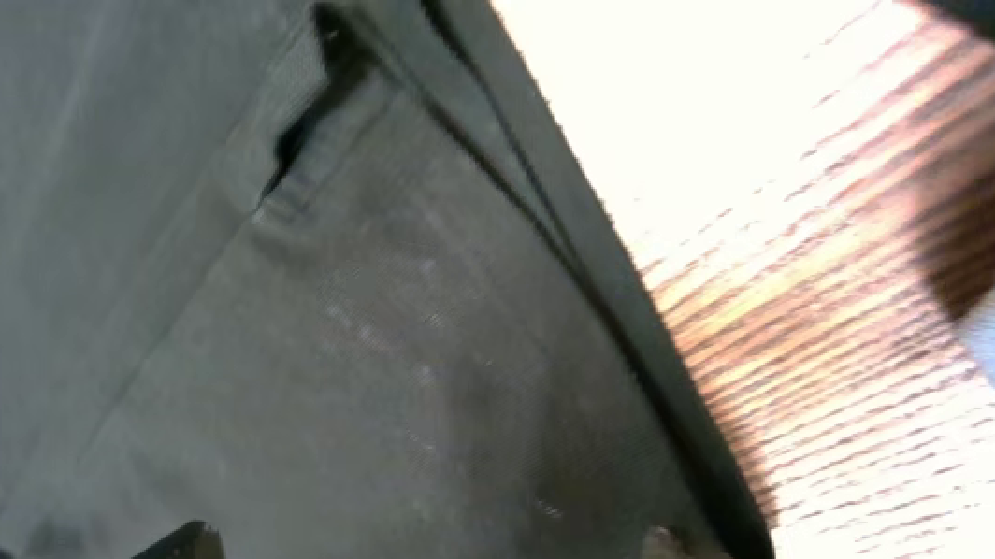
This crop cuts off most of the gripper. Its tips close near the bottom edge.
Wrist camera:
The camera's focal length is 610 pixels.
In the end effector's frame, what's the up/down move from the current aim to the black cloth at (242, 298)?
up by 0.007 m

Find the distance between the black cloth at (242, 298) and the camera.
0.178 m

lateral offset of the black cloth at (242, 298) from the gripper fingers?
left by 0.056 m

